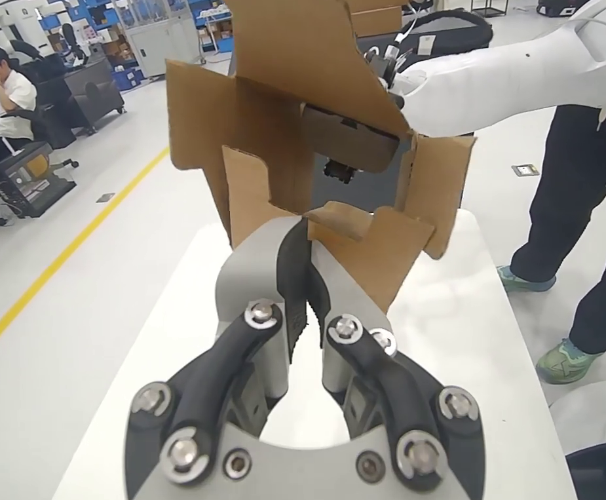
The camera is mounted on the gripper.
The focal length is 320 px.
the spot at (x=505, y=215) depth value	156.6 cm
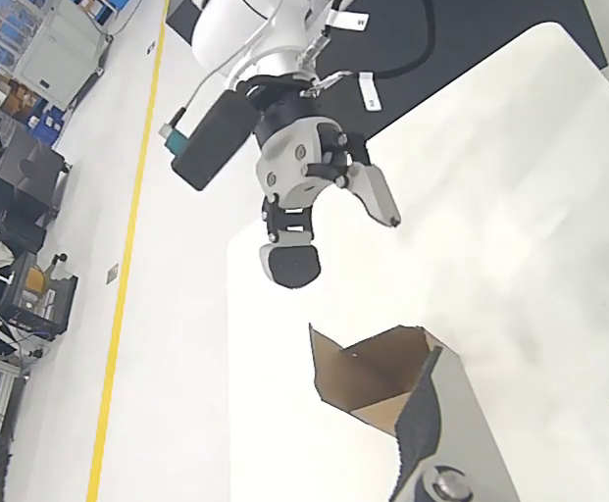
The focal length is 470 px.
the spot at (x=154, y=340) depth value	212.2 cm
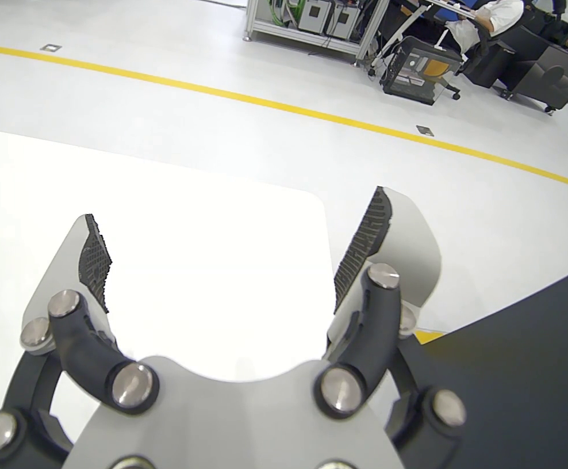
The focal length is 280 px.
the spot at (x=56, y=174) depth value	34.7 cm
